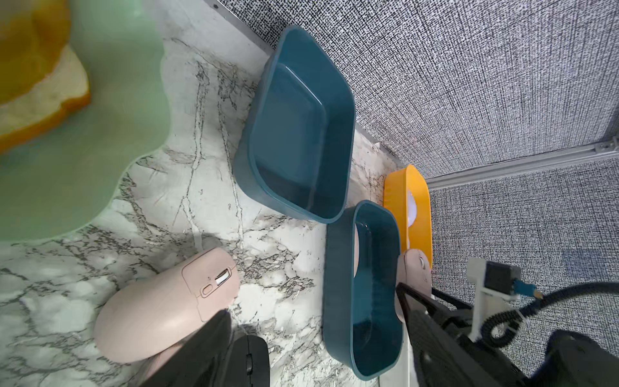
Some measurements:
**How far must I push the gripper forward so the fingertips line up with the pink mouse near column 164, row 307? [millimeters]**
Close to 53 millimeters.

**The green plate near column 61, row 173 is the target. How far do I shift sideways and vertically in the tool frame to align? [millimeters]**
Move the gripper 179 millimeters left and 33 millimeters up.

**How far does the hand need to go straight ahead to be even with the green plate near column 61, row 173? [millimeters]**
The green plate near column 61, row 173: 81 millimeters.

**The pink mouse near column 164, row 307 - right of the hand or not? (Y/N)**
N.

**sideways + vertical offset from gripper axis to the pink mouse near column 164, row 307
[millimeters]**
In the end effector's frame, pointing the fingers straight at the pink mouse near column 164, row 307 calls for a shift of 119 millimeters left and 61 millimeters down.

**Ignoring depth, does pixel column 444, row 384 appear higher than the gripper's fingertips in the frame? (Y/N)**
N.

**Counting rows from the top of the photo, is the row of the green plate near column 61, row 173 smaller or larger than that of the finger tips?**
The row number is smaller for the green plate near column 61, row 173.

